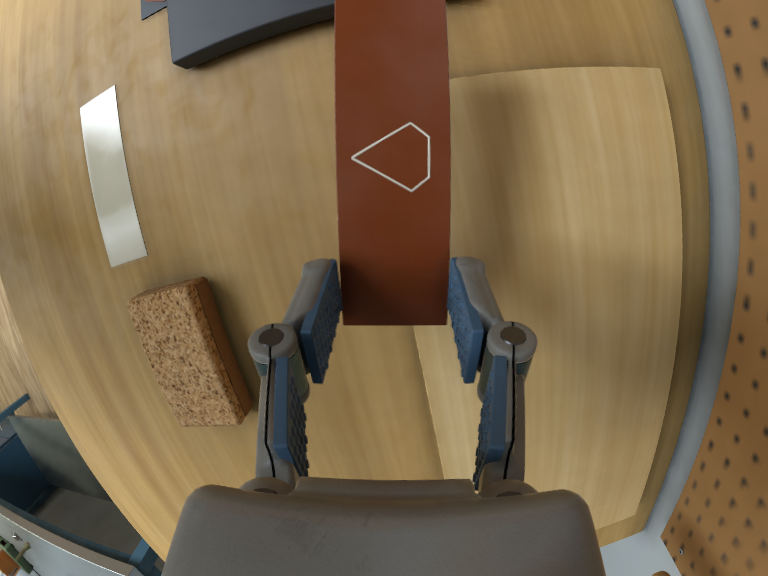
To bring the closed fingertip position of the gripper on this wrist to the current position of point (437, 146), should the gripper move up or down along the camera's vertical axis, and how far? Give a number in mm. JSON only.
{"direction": "up", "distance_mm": 60}

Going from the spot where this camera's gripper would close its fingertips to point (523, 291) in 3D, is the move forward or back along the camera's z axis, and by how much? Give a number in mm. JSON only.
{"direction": "forward", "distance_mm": 74}

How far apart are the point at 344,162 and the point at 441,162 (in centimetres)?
3.8

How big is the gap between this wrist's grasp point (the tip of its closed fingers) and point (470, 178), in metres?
0.098

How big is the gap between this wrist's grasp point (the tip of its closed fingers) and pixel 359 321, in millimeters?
26

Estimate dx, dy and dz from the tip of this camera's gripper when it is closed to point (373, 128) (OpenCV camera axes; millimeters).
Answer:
(-8, -67, -4)

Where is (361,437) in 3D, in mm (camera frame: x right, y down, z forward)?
(-18, 118, 273)

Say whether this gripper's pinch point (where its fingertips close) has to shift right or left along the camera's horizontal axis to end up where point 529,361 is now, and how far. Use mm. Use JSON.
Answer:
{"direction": "right", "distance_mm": 38}

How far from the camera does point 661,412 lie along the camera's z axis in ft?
0.772

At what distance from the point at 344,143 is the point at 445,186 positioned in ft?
0.141

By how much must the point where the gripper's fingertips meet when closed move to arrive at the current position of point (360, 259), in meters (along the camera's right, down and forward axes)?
(-0.013, -0.017, 0.012)

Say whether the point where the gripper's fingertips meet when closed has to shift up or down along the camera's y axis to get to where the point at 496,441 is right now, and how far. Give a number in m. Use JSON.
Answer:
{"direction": "down", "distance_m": 0.028}

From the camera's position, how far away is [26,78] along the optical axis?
18.8cm

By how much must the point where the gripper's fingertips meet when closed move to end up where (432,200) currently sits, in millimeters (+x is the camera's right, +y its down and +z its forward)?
(15, -40, 3)

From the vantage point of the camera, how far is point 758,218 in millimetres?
139

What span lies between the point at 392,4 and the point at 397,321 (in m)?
0.134

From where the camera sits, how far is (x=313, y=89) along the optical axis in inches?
7.83

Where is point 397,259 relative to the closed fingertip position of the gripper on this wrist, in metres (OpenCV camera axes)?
(0.002, -0.017, 0.011)

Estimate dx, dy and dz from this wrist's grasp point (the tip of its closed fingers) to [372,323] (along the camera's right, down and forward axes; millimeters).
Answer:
(-9, 9, 20)

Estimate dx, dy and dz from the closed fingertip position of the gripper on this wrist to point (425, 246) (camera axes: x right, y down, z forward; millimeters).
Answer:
(13, -22, 9)
